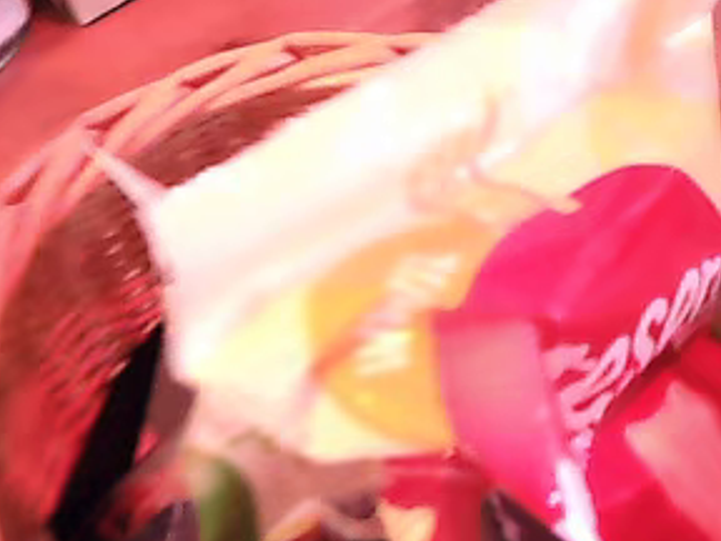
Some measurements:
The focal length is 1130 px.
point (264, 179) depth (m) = 0.14
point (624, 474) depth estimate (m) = 0.19
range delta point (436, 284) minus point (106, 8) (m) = -0.33
